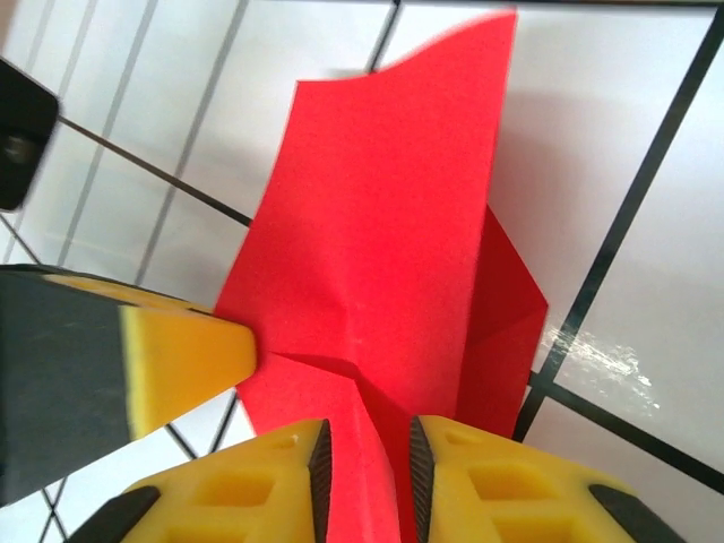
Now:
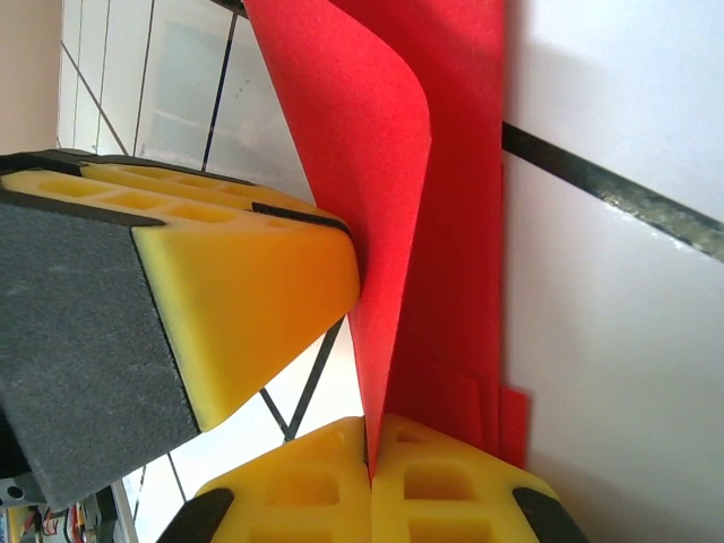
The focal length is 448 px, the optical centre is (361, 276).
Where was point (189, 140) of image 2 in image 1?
[124, 264]
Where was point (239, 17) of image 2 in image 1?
[176, 188]
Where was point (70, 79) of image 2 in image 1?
out of view
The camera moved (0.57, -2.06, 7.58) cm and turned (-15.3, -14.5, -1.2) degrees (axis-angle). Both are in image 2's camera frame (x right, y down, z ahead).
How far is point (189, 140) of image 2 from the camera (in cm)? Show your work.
Match in image 1: (124, 264)
Lens distortion: small
Corrected for the turn = (124, 264) rotated by (15.3, 14.5, 1.2) degrees = (250, 143)
Shift in x = 250 - 189 = 61 px
Pixels from centre = 250 - 361 = -111 px
Depth = (focal length * move right - pixels from centre * move ahead) / shift = (448 * 0.57 - (-111) * 7.58) / 61 = (255.36 - (-841.38)) / 61 = 1096.74 / 61 = 18.0 cm
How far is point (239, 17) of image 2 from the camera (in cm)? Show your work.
Match in image 1: (176, 188)
Lens distortion: small
Corrected for the turn = (176, 188) rotated by (15.3, 14.5, 1.2) degrees = (292, 62)
Shift in x = 292 - 239 = 53 px
Pixels from centre = 292 - 361 = -69 px
Depth = (focal length * move right - pixels from centre * move ahead) / shift = (448 * 0.57 - (-69) * 7.58) / 53 = (255.36 - (-523.02)) / 53 = 778.38 / 53 = 14.7 cm
